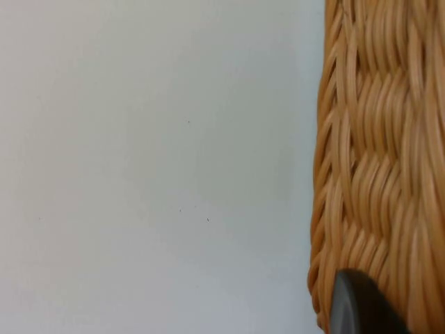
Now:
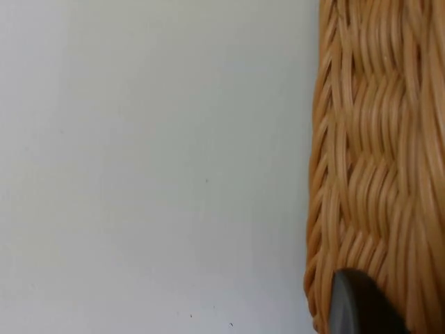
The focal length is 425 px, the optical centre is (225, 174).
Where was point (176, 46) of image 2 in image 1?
[168, 35]
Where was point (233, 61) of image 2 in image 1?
[207, 46]
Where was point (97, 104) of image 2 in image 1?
[116, 71]
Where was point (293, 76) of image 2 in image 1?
[250, 57]
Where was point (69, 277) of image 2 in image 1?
[99, 180]
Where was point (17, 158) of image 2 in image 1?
[67, 102]
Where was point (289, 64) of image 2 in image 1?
[246, 49]
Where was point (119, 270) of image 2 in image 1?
[132, 179]
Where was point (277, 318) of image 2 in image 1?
[241, 224]
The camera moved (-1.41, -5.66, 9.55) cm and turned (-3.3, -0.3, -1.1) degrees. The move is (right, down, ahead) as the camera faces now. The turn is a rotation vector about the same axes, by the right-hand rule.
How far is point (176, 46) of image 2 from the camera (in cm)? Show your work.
In image 1: (168, 35)
Lens distortion: small
Corrected for the turn = (168, 35) rotated by (3.3, 0.3, 1.1) degrees = (172, 6)
Disparity in y = 6 - 46 = -40 px
Pixels from centre = 6 - 174 = -168 px
Depth = (focal length × move down - pixels from centre × move ahead) / disparity = (425 × (-5.66) - (-168) × 9.55) / (-40) = (-2405.5 - (-1604.4)) / (-40) = -801.1 / (-40) = 20.0 cm
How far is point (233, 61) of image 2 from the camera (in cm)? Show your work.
In image 1: (207, 46)
Lens distortion: small
Corrected for the turn = (207, 46) rotated by (3.3, 0.3, 1.1) degrees = (212, 19)
Disparity in y = 19 - 61 = -42 px
Pixels from centre = 19 - 174 = -155 px
Depth = (focal length × move down - pixels from centre × move ahead) / disparity = (425 × (-5.66) - (-155) × 9.55) / (-42) = (-2405.5 - (-1480.25)) / (-42) = -925.25 / (-42) = 22.0 cm
